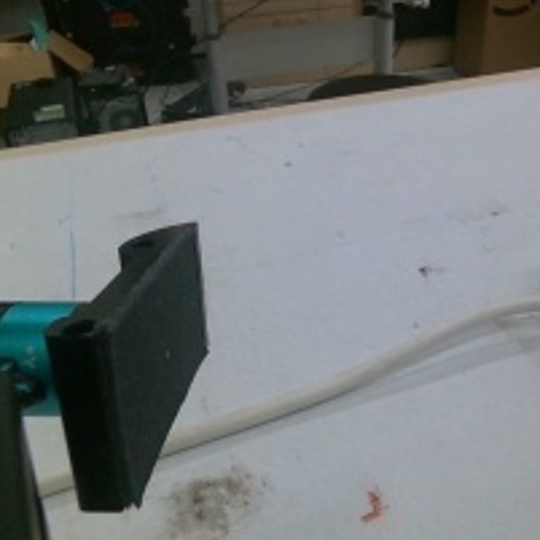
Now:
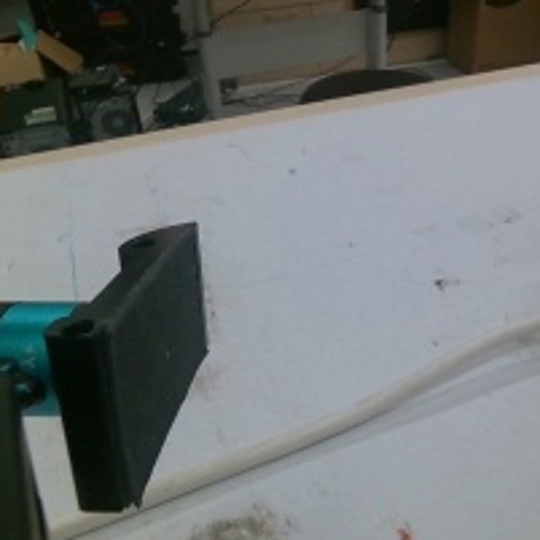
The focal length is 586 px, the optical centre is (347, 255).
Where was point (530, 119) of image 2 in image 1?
[523, 120]
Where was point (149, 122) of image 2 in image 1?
[156, 121]
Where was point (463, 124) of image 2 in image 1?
[457, 123]
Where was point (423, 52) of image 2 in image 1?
[429, 60]
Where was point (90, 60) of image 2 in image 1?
[100, 60]
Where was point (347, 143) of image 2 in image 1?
[343, 139]
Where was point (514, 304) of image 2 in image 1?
[494, 291]
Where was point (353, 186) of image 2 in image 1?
[346, 179]
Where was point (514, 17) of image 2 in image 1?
[521, 27]
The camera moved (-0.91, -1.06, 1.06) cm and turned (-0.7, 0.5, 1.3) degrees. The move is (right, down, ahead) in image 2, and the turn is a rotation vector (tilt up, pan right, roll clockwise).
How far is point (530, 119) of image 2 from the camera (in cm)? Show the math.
Same point in image 1: (523, 120)
Lens distortion: small
With the camera's turn undone = (523, 120) rotated by (0.7, -0.5, -1.3) degrees = (515, 109)
Parallax in x = 515 - 530 = -15 px
Pixels from centre = 515 - 347 = 168 px
Depth = (focal length * move right - pixels from centre * move ahead) / parallax = (586 * (-0.91) - 168 * 1.06) / (-15) = (-533.26 - 178.08) / (-15) = -711.34 / (-15) = 47.4 cm
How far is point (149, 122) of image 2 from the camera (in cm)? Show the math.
Same point in image 1: (156, 121)
Lens distortion: small
With the camera's turn undone = (156, 121) rotated by (0.7, -0.5, -1.3) degrees = (147, 117)
Parallax in y = 117 - 122 = -5 px, too small to triangulate
Depth ≈ 217.2 cm
